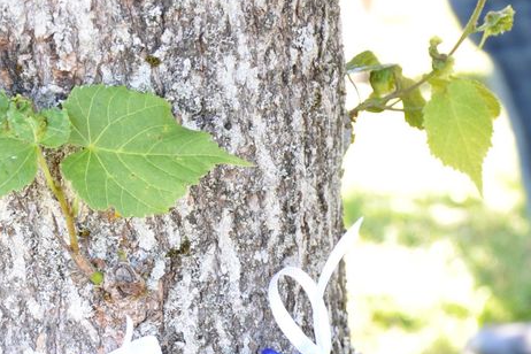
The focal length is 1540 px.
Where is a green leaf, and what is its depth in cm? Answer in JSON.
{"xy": [132, 152], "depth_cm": 50.0}
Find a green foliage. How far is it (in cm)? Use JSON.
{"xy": [86, 122], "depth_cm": 49.8}
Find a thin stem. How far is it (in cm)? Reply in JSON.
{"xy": [460, 40], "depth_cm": 57.2}
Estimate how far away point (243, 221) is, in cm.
54.5
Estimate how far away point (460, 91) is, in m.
0.583
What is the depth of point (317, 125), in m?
0.566
